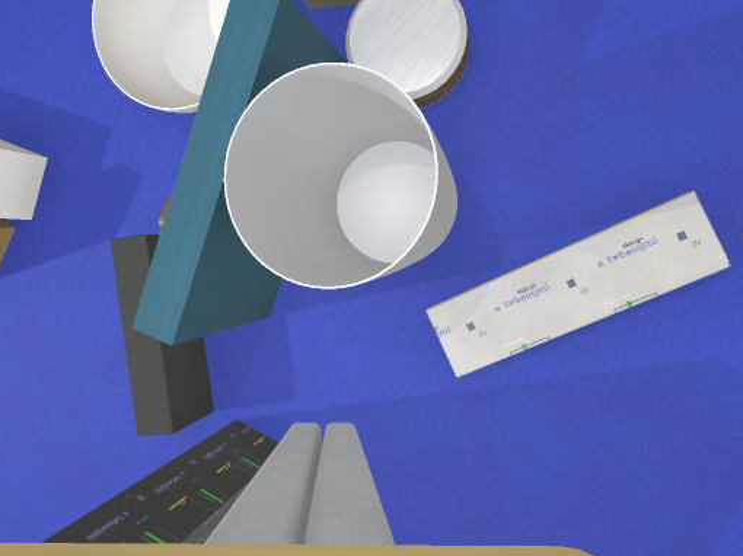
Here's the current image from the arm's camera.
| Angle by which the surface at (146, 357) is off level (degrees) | 0 |
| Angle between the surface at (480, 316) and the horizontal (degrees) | 0 |
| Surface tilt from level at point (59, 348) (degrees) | 0 |
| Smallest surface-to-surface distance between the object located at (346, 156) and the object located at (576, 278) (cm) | 3 |
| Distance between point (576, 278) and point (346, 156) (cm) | 18 |
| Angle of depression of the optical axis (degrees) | 76 |
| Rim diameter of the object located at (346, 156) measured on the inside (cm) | 10 |
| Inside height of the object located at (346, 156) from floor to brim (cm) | 16 |
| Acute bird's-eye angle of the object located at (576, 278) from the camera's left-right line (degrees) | 25 |
